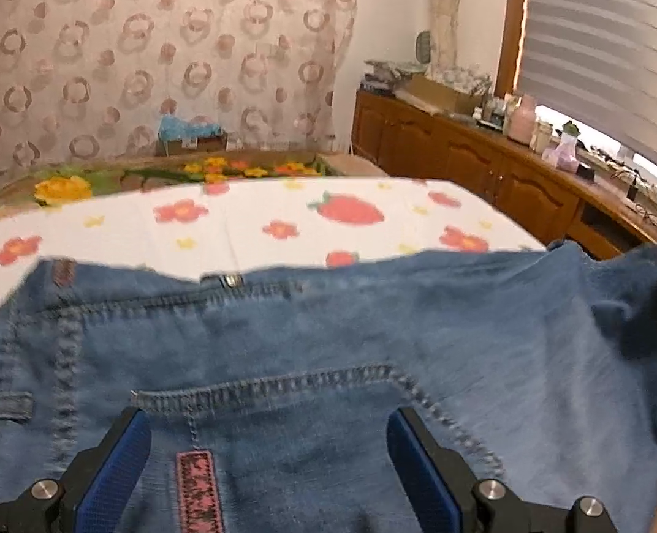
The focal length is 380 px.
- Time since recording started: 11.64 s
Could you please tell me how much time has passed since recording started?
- 11.64 s
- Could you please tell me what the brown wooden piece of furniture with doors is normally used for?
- It is normally used for storing household items.
- Which of these two is further from the camera: the spot at (101, 171), the point seen at (203, 503)? Use a full sentence.
- Of the spot at (101, 171) and the point seen at (203, 503), the one farther from the camera is the spot at (101, 171).
- what depth is the spot at (531, 167) at
Use a full sentence.
- Looking through the camera, the spot at (531, 167) is about 129.1cm away.
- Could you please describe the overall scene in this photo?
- A denim item lies in front of two dark gripper fingers, on or near a white surface printed with strawberries and flowers. Behind it are a patterned curtain, some yellow flowers and a wooden cabinet with various items on top. A striped blind covers the window on the right.
- Estimate the distance between the camera and the spot at (339, 505). Use a full sentence.
- The distance from the camera to the spot at (339, 505) comes out to 12.7cm.
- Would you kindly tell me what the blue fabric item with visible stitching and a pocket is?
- A denim garment
